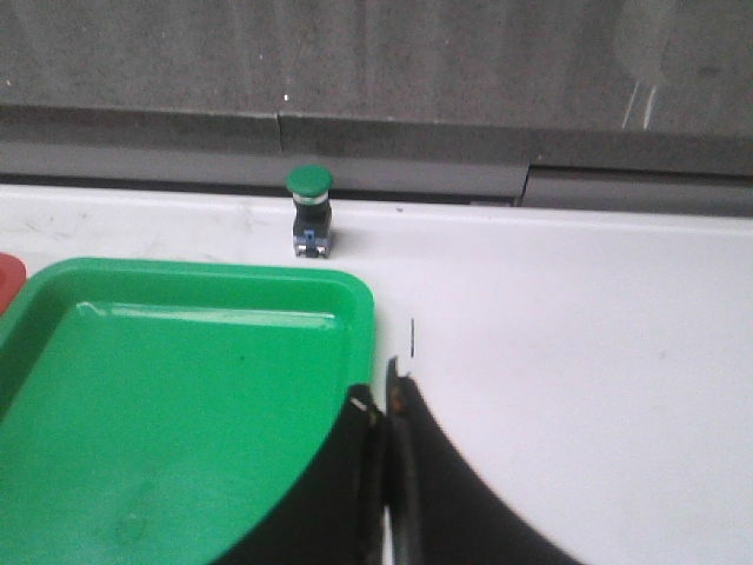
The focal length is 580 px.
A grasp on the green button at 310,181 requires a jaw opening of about 4 cm.
